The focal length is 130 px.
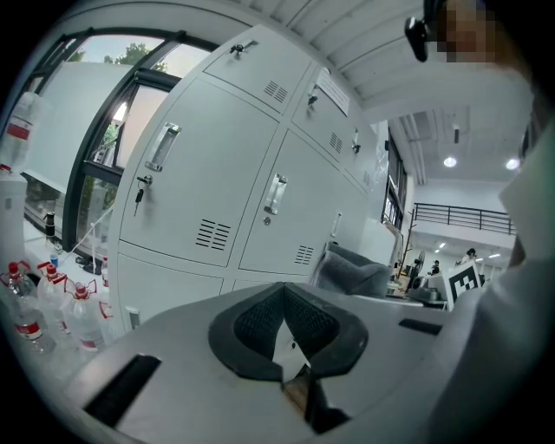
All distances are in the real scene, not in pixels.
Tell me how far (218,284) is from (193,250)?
0.361 feet

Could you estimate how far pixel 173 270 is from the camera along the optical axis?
243 mm

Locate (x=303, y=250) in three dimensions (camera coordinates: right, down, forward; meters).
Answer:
(0.079, 0.098, 0.424)

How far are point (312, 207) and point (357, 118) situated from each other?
597mm

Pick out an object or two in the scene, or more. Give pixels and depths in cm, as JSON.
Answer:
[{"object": "locker doors", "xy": [208, 174], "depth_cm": 26.1}]

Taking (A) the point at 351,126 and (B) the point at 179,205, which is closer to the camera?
(B) the point at 179,205

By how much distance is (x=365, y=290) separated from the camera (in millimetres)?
145

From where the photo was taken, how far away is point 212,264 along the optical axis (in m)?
0.290

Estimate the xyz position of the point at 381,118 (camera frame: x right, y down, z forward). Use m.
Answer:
(1.229, -1.240, 1.093)

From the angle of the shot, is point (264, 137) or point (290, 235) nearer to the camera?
point (264, 137)

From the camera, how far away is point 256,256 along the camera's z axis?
345mm

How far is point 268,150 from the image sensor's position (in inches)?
12.69

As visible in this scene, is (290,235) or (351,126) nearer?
(290,235)

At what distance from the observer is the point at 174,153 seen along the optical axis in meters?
0.217

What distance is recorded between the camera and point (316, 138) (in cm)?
40.0

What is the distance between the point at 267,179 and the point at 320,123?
313 millimetres

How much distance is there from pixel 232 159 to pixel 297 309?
0.313 metres

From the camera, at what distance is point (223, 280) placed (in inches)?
12.04
